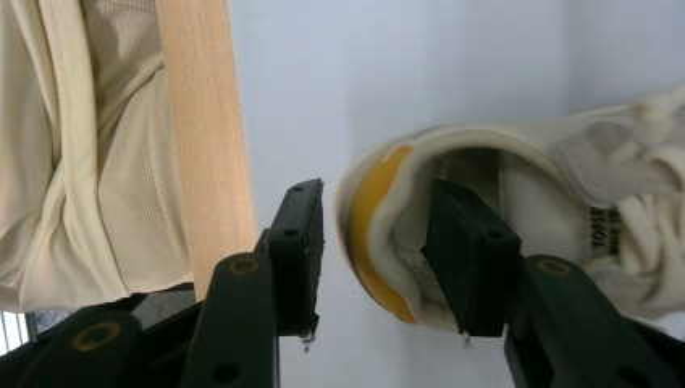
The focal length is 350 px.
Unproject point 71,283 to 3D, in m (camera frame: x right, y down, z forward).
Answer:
(-0.202, 0.067, 0.261)

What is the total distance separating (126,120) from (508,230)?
0.788 feet

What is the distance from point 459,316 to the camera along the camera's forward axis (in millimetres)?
78

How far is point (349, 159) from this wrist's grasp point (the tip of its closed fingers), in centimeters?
4.4

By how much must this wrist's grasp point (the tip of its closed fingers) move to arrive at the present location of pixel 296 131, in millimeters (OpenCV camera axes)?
(-28, -33, 39)

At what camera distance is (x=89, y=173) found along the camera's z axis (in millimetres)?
218

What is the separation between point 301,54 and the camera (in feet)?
0.483

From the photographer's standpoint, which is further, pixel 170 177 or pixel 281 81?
pixel 170 177

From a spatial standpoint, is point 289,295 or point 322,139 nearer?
point 289,295

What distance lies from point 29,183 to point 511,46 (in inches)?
10.93

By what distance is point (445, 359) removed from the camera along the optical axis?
0.158m

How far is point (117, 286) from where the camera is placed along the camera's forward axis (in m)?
0.266

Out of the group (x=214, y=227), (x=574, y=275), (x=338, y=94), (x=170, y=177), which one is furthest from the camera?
(x=170, y=177)

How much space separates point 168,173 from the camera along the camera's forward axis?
0.225m

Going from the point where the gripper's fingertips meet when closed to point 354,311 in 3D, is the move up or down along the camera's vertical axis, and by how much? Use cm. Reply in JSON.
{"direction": "down", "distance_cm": 4.7}

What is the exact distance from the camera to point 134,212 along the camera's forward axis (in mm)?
228

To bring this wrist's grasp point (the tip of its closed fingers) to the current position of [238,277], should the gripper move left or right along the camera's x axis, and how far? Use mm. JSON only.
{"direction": "left", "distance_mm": 28}

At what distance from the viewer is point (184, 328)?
0.066 metres

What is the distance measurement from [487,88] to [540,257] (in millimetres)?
93

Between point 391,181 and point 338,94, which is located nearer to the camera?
point 391,181

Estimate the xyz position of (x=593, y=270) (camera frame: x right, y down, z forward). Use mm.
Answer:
(55, 17, 76)

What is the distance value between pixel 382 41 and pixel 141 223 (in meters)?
0.192

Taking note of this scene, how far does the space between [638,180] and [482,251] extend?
1.67 inches

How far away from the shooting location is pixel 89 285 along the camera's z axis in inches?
10.41

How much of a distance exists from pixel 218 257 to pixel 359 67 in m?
0.119

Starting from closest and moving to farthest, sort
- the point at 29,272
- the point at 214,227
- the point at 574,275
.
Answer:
the point at 574,275
the point at 214,227
the point at 29,272

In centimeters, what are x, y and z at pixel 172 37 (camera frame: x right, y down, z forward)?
(-8.4, -7.7, 17.3)
